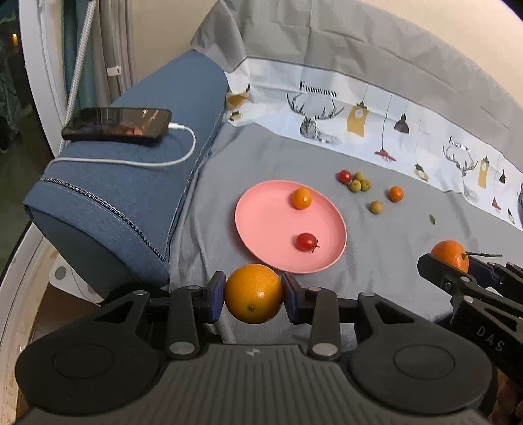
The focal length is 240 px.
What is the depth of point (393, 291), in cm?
36.9
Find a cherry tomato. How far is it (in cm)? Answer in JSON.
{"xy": [306, 242], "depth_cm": 38.4}
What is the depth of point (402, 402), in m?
0.04
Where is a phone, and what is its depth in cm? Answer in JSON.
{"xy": [118, 125], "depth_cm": 27.5}
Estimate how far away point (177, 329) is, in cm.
6.9
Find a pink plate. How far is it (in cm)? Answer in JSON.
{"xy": [261, 222], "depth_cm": 41.7}
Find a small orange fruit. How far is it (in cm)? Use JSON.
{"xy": [301, 198], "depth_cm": 44.1}
